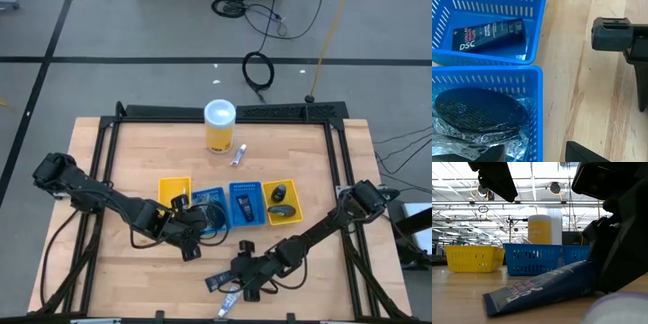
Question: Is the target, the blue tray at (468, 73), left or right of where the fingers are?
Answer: Left.

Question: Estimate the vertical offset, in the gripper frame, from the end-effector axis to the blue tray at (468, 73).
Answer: 19 mm up.

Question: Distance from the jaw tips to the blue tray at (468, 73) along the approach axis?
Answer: 128 mm.

